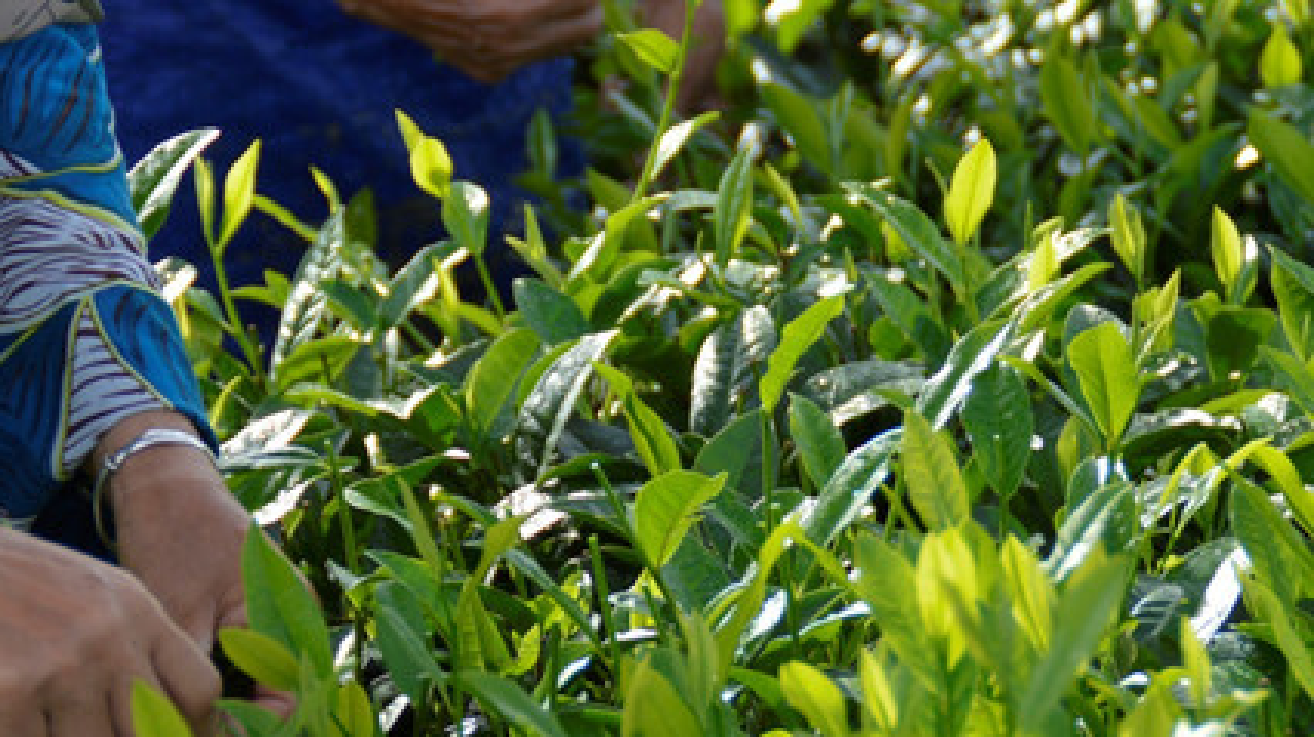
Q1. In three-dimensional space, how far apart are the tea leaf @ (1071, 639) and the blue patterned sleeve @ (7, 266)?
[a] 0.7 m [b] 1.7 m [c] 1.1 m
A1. a

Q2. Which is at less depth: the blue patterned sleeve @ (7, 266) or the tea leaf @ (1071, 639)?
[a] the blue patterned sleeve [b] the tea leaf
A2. b

